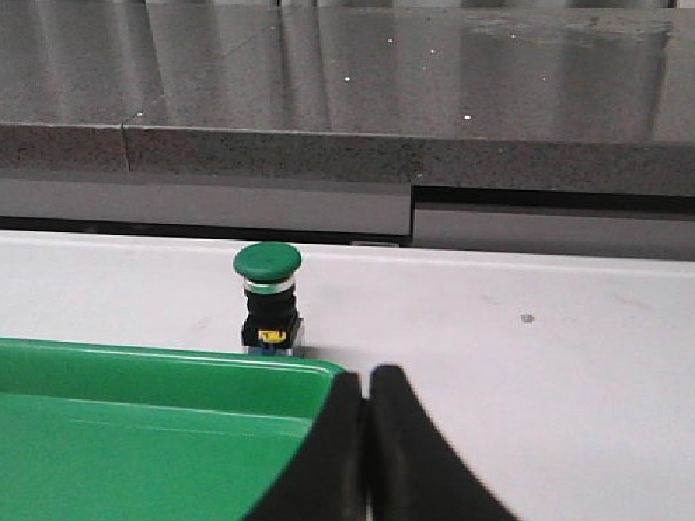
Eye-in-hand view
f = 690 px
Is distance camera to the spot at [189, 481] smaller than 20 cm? No
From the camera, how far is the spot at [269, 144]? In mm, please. About 523 mm
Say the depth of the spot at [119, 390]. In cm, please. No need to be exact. About 40 cm
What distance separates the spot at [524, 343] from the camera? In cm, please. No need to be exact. About 44 cm
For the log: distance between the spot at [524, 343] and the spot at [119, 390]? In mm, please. About 246 mm
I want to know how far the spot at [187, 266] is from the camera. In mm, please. About 540 mm
